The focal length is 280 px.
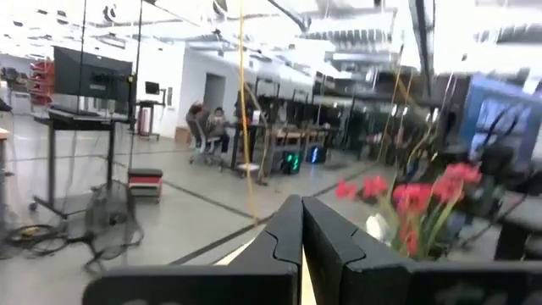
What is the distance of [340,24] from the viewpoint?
4206 mm

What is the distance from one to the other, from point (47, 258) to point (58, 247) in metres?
0.145

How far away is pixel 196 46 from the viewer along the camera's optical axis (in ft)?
17.762

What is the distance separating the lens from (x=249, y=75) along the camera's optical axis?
5491 mm

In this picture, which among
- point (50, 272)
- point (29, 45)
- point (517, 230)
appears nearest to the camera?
point (517, 230)

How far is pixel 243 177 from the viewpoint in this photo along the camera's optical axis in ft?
14.537

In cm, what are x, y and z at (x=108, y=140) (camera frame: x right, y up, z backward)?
(-158.1, 14.7, -261.9)

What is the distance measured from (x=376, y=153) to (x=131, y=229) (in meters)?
4.631

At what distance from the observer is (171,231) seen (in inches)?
96.38

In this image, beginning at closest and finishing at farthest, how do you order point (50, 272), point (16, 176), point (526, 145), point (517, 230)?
point (517, 230), point (526, 145), point (50, 272), point (16, 176)

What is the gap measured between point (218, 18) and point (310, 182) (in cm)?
327.5

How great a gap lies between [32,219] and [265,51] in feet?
14.713

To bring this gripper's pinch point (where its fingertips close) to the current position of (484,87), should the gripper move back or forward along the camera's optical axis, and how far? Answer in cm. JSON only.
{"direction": "forward", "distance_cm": 97.8}

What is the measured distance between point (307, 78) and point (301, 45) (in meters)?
0.644

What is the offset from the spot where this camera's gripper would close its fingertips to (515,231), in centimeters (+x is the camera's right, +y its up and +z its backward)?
(90.6, -26.9, -91.7)

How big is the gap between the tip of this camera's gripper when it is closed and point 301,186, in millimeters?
4340

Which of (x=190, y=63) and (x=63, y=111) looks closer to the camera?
(x=63, y=111)

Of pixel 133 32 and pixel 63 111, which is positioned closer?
pixel 63 111

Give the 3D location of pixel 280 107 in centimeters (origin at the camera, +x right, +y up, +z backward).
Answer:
(14.1, 91.0, -517.4)

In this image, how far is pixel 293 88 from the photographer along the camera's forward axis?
544.2cm

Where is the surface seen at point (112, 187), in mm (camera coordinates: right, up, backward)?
(-1130, -226, -1911)

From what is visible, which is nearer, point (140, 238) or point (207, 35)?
point (140, 238)

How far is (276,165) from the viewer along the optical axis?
16.382 ft

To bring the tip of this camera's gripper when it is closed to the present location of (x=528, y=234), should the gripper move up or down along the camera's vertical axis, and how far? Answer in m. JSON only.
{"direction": "down", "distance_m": 0.269}

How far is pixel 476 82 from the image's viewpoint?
1061mm

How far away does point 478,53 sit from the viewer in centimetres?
383.4

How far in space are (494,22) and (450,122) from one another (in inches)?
123.50
